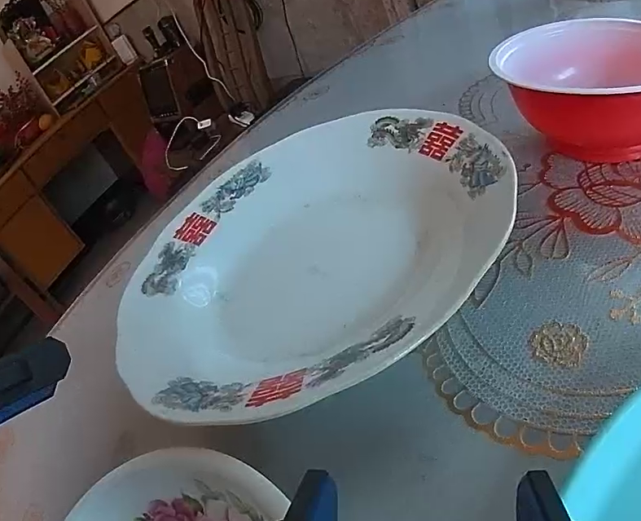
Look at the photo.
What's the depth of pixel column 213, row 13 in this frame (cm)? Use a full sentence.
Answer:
From the viewpoint of this photo, pixel column 213, row 13 is 174.7 centimetres away.
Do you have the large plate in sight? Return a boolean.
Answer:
true
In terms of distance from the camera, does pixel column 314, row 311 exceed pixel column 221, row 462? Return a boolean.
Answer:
true
